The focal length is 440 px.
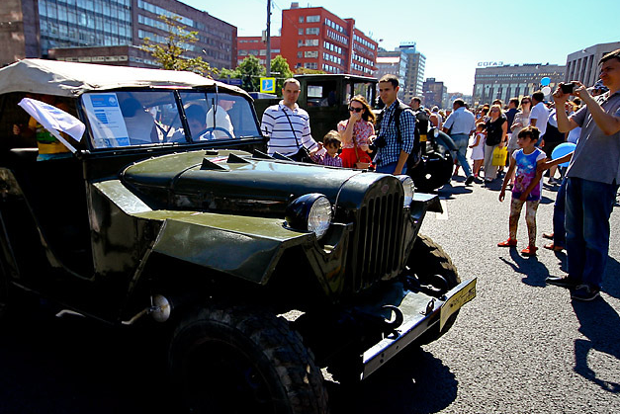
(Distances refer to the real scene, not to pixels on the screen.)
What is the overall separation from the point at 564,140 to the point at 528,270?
7.15m

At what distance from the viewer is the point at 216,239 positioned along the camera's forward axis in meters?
2.01

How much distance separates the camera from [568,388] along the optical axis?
2.83 m

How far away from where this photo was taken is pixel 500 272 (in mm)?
4905

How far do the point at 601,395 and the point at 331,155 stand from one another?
14.5ft

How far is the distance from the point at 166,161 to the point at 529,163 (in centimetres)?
452

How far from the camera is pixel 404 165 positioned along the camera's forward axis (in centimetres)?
495

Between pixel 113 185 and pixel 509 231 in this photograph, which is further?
pixel 509 231

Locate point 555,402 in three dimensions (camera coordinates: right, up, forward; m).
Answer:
(1.51, -1.21, 2.69)

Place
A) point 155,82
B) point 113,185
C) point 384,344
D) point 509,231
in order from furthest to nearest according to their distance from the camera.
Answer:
1. point 509,231
2. point 155,82
3. point 113,185
4. point 384,344

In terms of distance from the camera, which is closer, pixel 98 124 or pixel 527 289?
pixel 98 124

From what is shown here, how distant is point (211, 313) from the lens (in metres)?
2.02

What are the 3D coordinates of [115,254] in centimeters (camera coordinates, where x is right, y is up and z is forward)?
(-121, -29, 270)

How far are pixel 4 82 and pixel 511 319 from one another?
14.6 ft

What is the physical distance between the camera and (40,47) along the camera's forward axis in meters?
56.0

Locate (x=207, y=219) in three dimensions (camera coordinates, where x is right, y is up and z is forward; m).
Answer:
(-0.53, -0.07, 2.25)

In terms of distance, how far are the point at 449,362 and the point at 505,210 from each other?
5455mm

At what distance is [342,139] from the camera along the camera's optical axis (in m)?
6.77

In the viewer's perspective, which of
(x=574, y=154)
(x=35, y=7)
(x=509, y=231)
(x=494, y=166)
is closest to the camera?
(x=574, y=154)

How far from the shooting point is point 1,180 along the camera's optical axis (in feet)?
10.9

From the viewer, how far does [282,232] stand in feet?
6.60

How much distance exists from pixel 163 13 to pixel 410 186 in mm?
85477

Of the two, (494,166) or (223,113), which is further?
(494,166)
